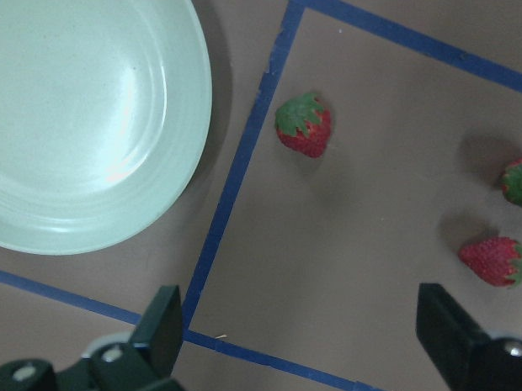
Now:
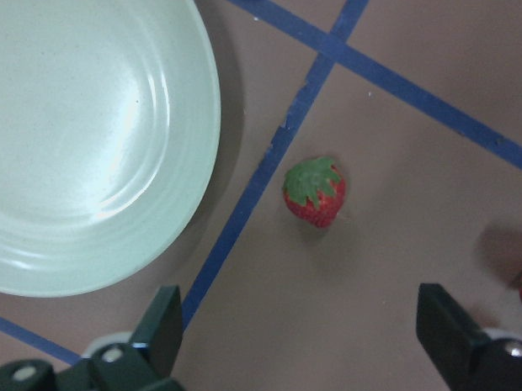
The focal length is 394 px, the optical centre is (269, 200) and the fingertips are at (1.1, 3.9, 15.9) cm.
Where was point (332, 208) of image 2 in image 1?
[321, 135]
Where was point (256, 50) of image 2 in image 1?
[233, 5]
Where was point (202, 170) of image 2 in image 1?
[201, 122]
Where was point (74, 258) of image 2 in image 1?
[101, 218]
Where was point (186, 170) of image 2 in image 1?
[187, 123]
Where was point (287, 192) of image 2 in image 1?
[279, 127]
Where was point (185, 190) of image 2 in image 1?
[189, 141]
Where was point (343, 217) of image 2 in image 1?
[333, 146]
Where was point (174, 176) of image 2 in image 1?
[178, 130]
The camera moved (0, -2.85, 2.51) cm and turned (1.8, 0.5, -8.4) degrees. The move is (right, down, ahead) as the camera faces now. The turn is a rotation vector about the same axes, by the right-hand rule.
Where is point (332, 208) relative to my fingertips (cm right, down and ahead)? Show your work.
Same point in image 1: (321, 135)
Lens distortion: small
With the camera's turn undone = (321, 135) rotated by (-1.8, -0.5, 8.4) degrees = (325, 156)
Parallax in y = 156 − 208 = -52 px
Pixels from centre = 156 − 200 = -44 px
Depth = (focal length × move down − pixels from centre × move ahead) ÷ parallax = (394 × (-2.85) − (-44) × 2.51) ÷ (-52) = (-1122.9 − (-110.44)) ÷ (-52) = -1012.46 ÷ (-52) = 19.5 cm
Right of the camera = (x − centre x) × depth ÷ focal length = (332 − 269) × 19.5 ÷ 394 = 3.1 cm
Down from the camera = (y − centre y) × depth ÷ focal length = (208 − 200) × 19.5 ÷ 394 = 0.4 cm
From the fingertips = (right, down, depth) − fingertips = (3.1, 0.4, 19.5) − (1.1, 3.9, 15.9) = (2.0, -3.5, 3.6) cm
Would the fingertips close on that exact spot? no
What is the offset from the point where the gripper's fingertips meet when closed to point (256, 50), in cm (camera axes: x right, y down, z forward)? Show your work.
Same point in image 1: (233, 5)
Lens distortion: small
With the camera's turn undone = (233, 5) rotated by (-1.8, -0.5, 8.4) degrees = (258, 17)
Parallax in y = 17 − 50 = -33 px
Pixels from centre = 17 − 200 = -183 px
Depth = (focal length × move down − pixels from centre × move ahead) ÷ parallax = (394 × (-2.85) − (-183) × 2.51) ÷ (-33) = (-1122.9 − (-459.33)) ÷ (-33) = -663.57 ÷ (-33) = 20.1 cm
Right of the camera = (x − centre x) × depth ÷ focal length = (256 − 269) × 20.1 ÷ 394 = -0.7 cm
Down from the camera = (y − centre y) × depth ÷ focal length = (50 − 200) × 20.1 ÷ 394 = -7.7 cm
From the fingertips = (right, down, depth) − fingertips = (-0.7, -7.7, 20.1) − (1.1, 3.9, 15.9) = (-1.8, -11.6, 4.2) cm
Would the fingertips close on that exact spot? no
